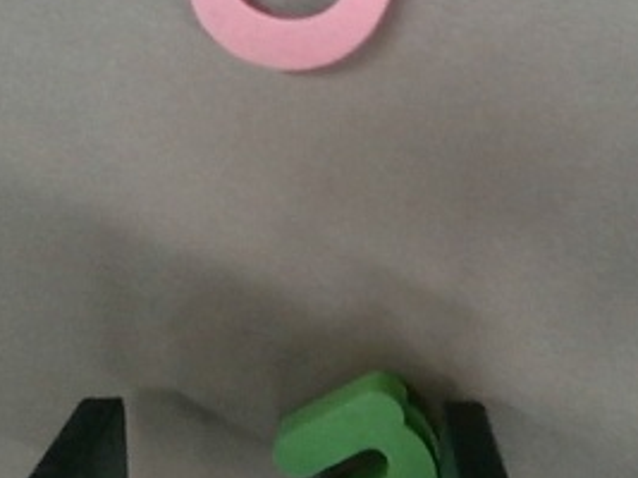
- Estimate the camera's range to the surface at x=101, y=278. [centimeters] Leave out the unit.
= 16
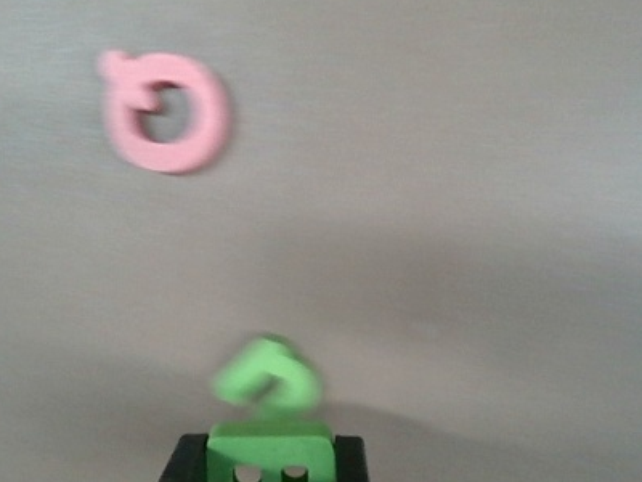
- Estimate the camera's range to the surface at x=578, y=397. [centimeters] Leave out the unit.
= 18
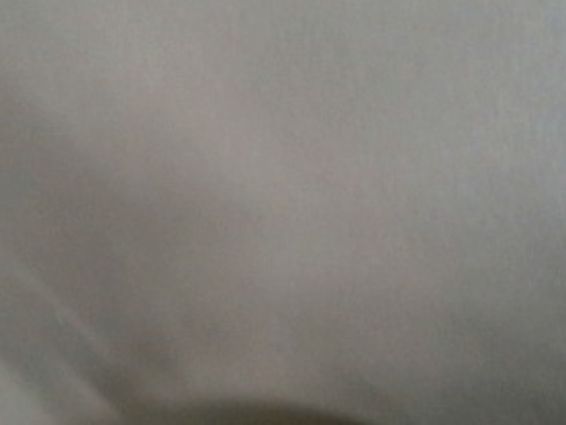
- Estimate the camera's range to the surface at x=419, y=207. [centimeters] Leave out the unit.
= 20
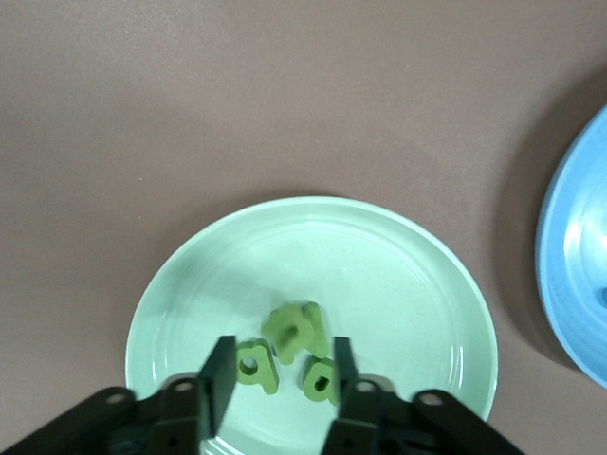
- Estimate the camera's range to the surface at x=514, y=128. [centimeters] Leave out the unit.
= 20
